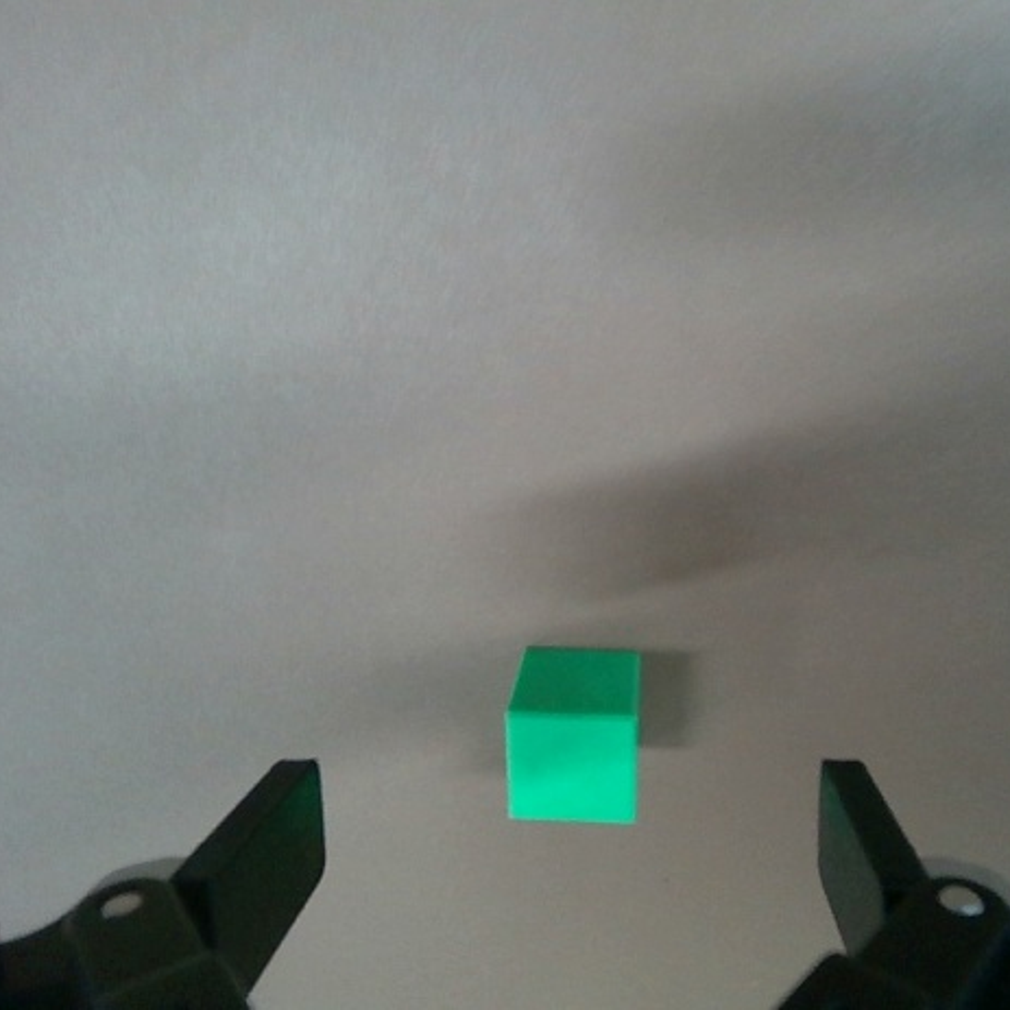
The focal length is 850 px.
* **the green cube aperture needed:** 0.034 m
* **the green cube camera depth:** 0.222 m
